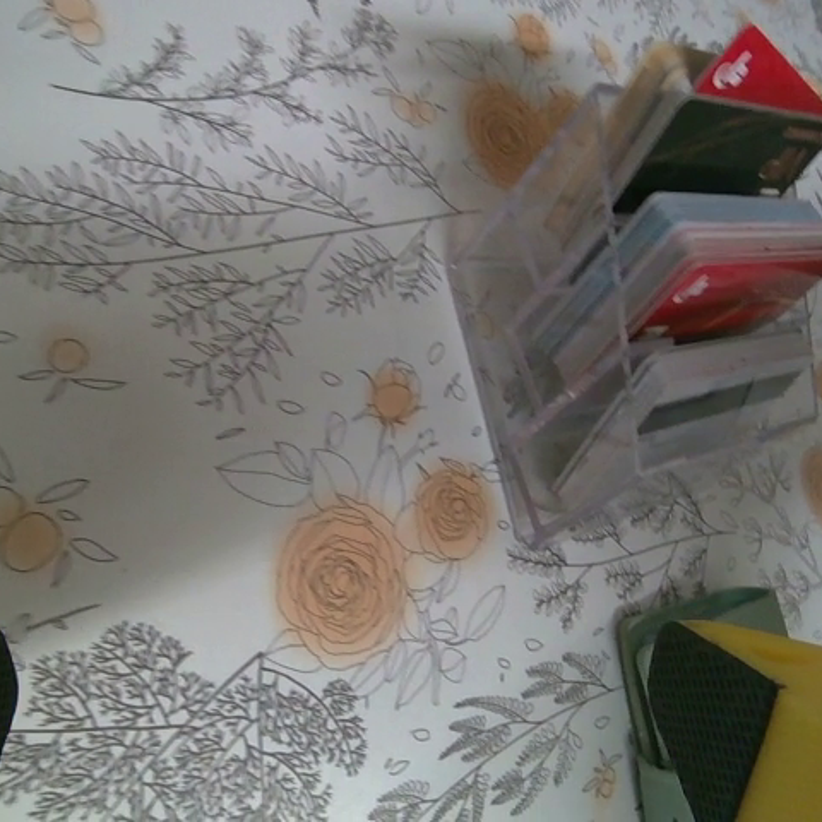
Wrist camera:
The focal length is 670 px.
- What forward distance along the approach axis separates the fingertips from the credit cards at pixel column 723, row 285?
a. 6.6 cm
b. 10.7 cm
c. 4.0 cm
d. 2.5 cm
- b
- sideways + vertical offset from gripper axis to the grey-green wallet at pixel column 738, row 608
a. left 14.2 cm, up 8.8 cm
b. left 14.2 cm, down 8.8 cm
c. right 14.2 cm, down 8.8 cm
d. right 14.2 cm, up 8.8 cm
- c
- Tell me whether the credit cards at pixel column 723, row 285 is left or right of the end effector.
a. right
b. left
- a
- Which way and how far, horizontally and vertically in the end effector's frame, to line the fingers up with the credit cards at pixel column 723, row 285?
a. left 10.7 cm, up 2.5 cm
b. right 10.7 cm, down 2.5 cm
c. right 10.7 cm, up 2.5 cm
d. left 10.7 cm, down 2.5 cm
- c
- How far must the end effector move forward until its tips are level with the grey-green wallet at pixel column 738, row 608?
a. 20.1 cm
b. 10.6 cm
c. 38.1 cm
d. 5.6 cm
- b
